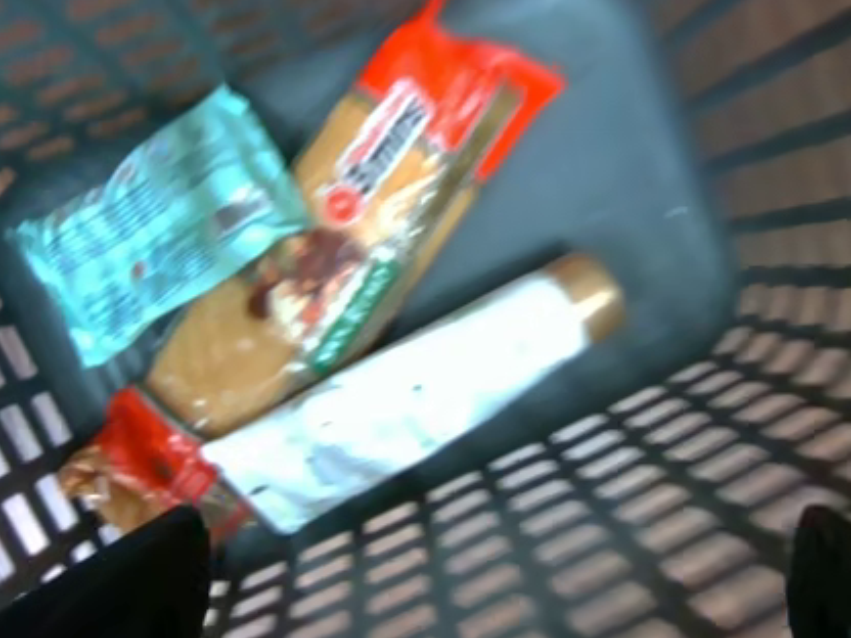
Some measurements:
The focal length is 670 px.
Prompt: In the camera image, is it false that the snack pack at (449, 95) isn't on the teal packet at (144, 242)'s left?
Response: no

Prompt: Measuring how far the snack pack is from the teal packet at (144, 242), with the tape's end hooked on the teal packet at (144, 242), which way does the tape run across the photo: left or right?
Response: right

